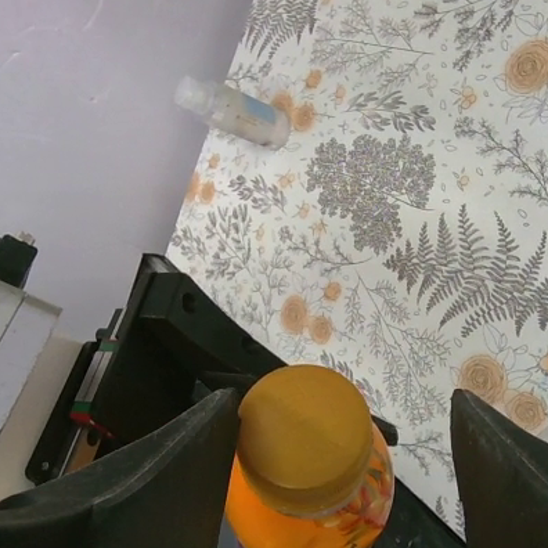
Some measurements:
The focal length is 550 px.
<question>Advance the TCP 29 inches along its approach direction: would it remain short of the white cap at (195, 96)? (Y/N)</question>
<answer>N</answer>
<question>Is the bottle at (312, 473) less than 0.39 inches away from the gripper tips or not? (Y/N)</question>
<answer>N</answer>
<question>Relative to where the hand is now, is the white cap at (195, 96) left or right? Reply in plain English.</question>
<answer>The answer is left.</answer>
